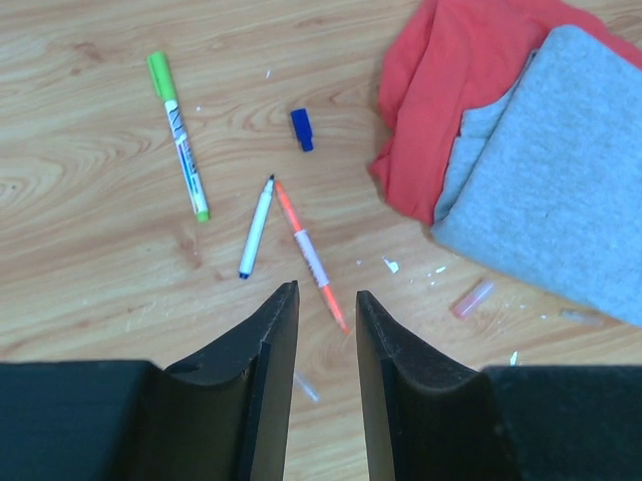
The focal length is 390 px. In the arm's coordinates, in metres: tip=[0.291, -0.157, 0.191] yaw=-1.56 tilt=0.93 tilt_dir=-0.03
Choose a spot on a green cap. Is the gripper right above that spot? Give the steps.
Green cap: at (158, 67)
Going straight down, the gripper lands at: (317, 278)
Offset right in the picture: about -0.129 m
Offset up in the picture: about 0.166 m
Picture right, in the arm's axes = (cos(yaw), sin(yaw)) = (cos(-1.56), sin(-1.56)) = (0.011, -1.000)
Picture up, in the arm's axes = (-sin(yaw), cos(yaw)) = (1.000, 0.011)
Move = offset right * picture right + offset up * picture up = -0.129 * (0.011, -1.000) + 0.166 * (1.000, 0.011) = (0.165, 0.131) m
New position = tip + move = (0.291, -0.157) + (0.165, 0.131) = (0.456, -0.026) m
Distance to move = sqrt(0.165^2 + 0.131^2) = 0.211 m
Lined up (within 0.02 m)? 0.211 >= 0.02, so no
